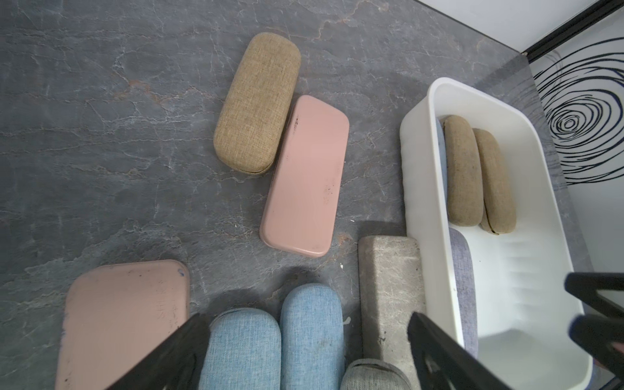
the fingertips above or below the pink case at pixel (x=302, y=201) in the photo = Below
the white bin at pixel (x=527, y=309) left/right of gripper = Right
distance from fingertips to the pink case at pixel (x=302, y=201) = 5.1 in
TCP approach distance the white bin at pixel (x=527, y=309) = 6.5 in
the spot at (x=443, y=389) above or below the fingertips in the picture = Below
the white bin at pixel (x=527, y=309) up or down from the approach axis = Down
